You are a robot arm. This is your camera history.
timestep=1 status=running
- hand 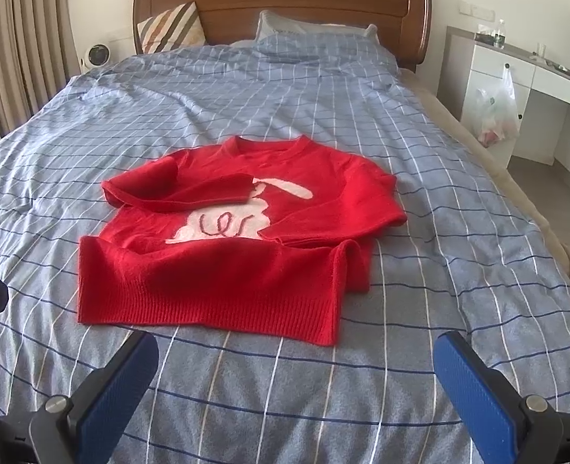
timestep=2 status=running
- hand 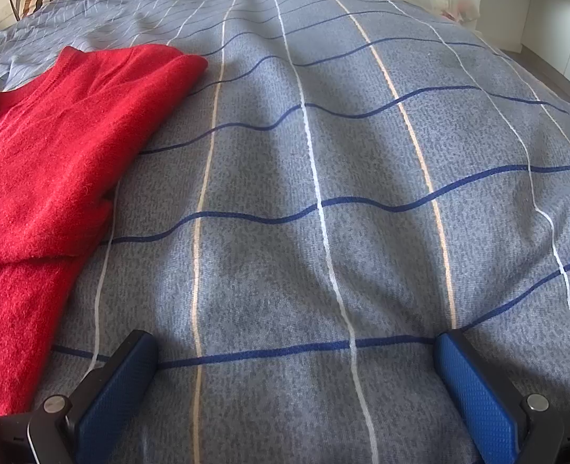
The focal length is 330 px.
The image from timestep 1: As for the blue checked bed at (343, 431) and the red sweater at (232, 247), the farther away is the red sweater.
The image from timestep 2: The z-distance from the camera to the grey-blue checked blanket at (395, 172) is 114 mm.
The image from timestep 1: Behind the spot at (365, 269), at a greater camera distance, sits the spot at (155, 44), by 1243 mm.
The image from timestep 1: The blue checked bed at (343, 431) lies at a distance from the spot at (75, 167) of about 663 mm.
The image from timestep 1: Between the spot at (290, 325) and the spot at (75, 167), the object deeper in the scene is the spot at (75, 167).
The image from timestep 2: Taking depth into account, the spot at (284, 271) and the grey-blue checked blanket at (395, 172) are 55 mm apart.
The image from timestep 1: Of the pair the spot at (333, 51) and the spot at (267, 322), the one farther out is the spot at (333, 51).
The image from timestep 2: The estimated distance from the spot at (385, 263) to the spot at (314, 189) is 37 mm.
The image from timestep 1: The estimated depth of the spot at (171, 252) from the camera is 311 mm.
